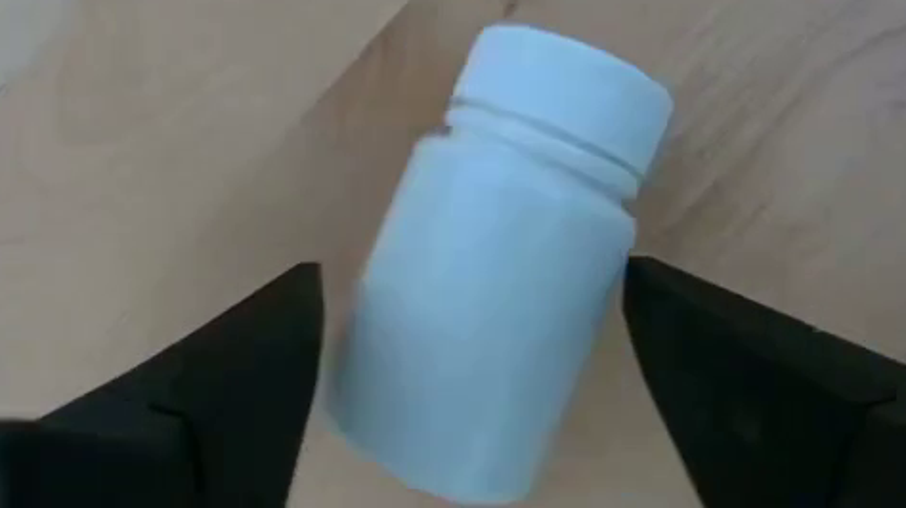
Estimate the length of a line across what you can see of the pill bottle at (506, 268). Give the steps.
Actual size ≈ 3.8 cm
Edges: (384, 217), (604, 310)
Size in pixels = √((604 - 384)² + (310 - 217)²) = 239 px
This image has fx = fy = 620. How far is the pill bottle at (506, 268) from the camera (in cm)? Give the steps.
Distance = focal length · actual size / size in pixels = 620 · 3.8 / 239 = 9.9 cm
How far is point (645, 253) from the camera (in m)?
0.132
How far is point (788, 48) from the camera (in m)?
0.132
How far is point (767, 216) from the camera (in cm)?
13.3
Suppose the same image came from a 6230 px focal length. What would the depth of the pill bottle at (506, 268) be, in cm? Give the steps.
Distance = focal length · actual size / size in pixels = 6230 · 3.8 / 239 = 99.1 cm
